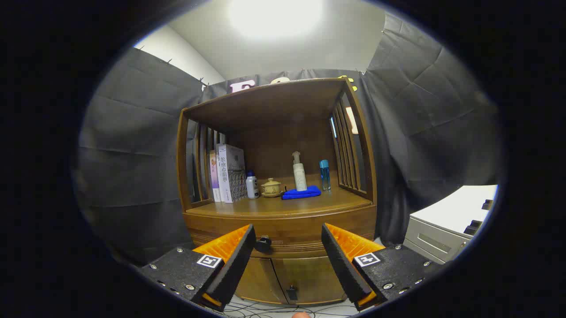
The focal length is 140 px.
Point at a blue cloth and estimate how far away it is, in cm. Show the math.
Position in the image: (311, 192)
Endpoints: (283, 195), (319, 190)
Span in the image = sqrt((319 - 283)^2 + (195 - 190)^2) = 36 px
Physical span: about 13.1 cm
Distance from the camera = focal length * physical span / span in the image = 140 * 13.1 / 36 = 50.9 cm
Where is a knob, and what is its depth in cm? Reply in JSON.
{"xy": [264, 242], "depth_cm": 27.2}
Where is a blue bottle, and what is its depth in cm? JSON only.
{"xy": [325, 171], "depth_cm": 56.7}
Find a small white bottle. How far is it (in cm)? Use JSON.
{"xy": [250, 180], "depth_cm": 56.3}
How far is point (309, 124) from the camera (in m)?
0.683
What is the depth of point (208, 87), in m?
1.276
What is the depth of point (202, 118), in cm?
45.4
